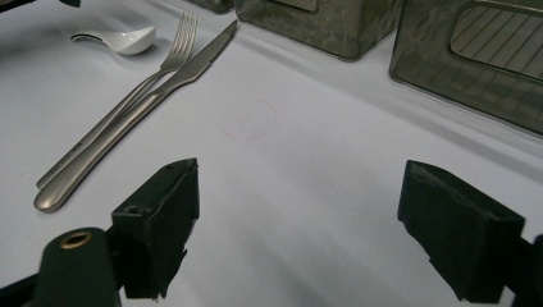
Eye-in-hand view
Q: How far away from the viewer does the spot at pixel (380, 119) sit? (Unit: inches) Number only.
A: 7.0
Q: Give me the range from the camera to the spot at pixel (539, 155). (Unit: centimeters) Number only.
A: 14.6
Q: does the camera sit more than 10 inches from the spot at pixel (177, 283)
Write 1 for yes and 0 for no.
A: 0
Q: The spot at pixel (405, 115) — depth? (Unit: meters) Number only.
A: 0.177
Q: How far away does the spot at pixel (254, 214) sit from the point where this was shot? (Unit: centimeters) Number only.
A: 14.9
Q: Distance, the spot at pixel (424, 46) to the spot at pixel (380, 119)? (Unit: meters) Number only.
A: 0.050
